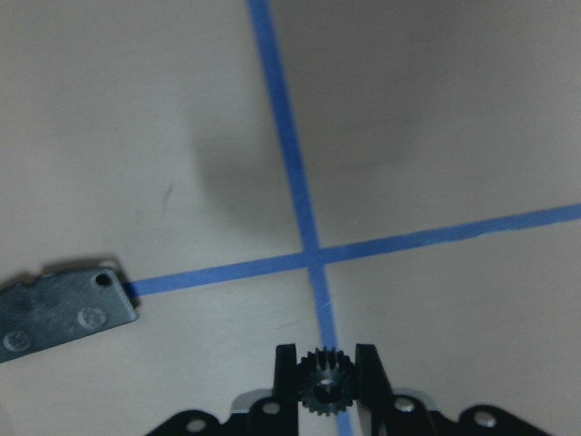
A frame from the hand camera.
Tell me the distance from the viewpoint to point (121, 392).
26.0 centimeters
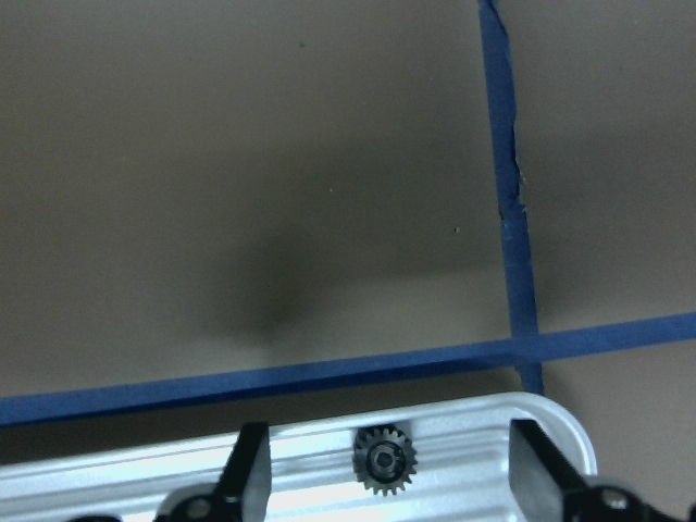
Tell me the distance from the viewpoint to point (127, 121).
17.4 centimeters
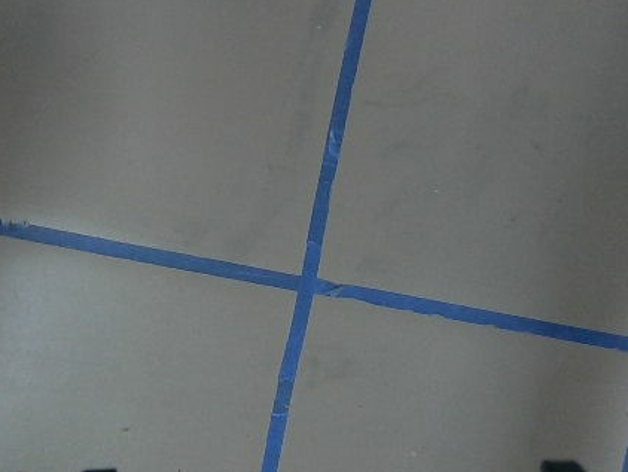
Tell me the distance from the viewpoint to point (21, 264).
41.4 centimeters
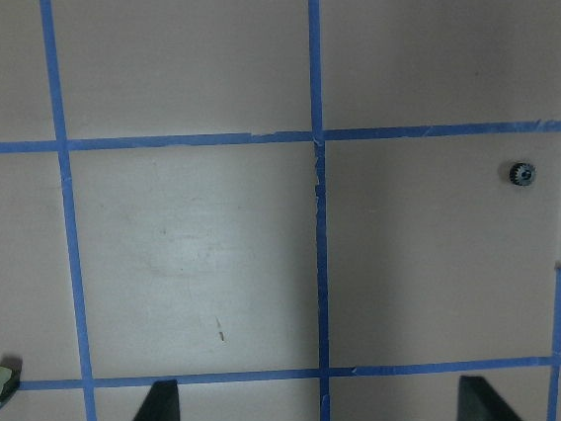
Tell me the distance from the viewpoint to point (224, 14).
41.7 centimeters
